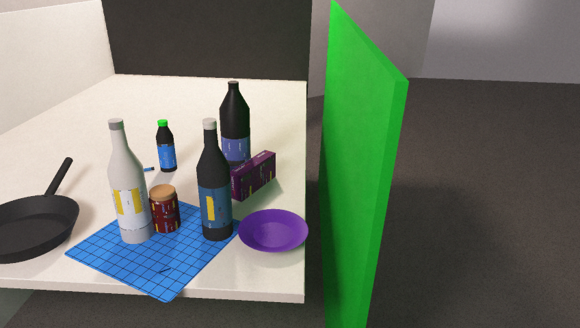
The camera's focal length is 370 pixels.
What's the z-distance of point 10,224 from the camera?
[A] 1.8 metres [B] 0.9 metres
[B]

Work out how far the box at 252,175 is from the camera's viewpoint.
[A] 0.7 metres [B] 1.1 metres
[B]

What's the z-distance of the jar at 164,208 from the camera?
[A] 0.9 metres [B] 2.2 metres [C] 1.4 metres
[A]

I'm trying to tell which is farther from the camera, point 133,187 or point 120,117.
[A] point 120,117 [B] point 133,187
[A]

